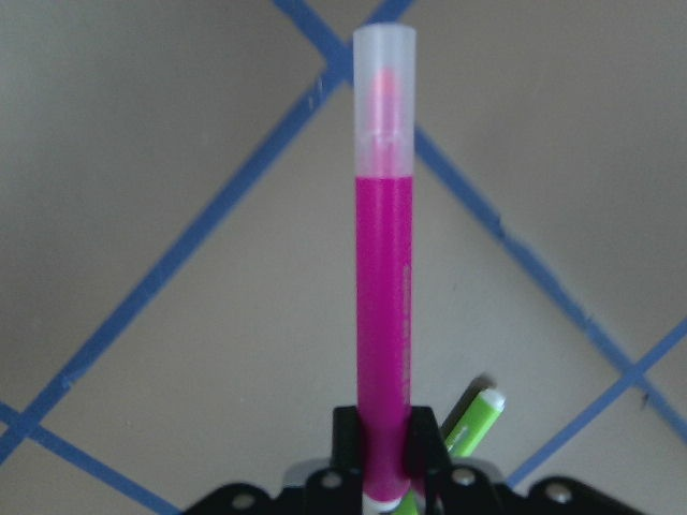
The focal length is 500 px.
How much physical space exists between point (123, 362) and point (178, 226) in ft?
0.256

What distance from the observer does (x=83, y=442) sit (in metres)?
0.266

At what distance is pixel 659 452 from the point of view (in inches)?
12.39

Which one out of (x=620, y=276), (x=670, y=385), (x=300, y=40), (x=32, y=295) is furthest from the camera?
(x=670, y=385)

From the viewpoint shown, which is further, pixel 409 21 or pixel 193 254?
pixel 193 254

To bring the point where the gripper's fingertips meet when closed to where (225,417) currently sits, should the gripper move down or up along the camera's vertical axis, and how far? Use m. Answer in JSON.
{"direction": "down", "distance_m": 0.030}

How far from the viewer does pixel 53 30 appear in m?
0.205

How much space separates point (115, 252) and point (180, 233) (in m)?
0.032

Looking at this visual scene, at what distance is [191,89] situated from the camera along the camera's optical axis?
0.218 m

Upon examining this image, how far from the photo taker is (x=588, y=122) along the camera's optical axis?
0.243 meters

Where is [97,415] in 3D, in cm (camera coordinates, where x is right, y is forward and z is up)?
(-13.1, 26.2, -8.3)

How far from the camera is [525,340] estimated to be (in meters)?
0.277

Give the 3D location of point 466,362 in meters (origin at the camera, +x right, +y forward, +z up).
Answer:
(0.067, 0.277, -0.058)

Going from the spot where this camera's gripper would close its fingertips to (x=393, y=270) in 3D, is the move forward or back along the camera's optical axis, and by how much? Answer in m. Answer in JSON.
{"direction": "back", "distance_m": 0.029}

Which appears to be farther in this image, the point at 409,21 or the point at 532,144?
the point at 532,144

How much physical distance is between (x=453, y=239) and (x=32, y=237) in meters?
0.201

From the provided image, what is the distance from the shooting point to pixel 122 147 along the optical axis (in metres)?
0.222

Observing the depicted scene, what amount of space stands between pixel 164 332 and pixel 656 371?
28.0cm

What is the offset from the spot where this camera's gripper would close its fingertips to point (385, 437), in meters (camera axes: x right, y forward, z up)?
(0.000, -0.020, 0.007)

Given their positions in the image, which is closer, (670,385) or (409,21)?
(409,21)

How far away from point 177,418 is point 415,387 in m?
0.131

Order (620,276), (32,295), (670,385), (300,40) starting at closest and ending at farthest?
1. (300,40)
2. (32,295)
3. (620,276)
4. (670,385)

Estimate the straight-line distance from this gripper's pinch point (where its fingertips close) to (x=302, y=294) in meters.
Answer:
0.107

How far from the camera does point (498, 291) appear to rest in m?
0.266

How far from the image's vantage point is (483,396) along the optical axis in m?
0.277

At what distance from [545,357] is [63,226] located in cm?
25.9

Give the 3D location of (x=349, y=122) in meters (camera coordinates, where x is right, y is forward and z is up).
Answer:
(0.002, 0.230, 0.062)
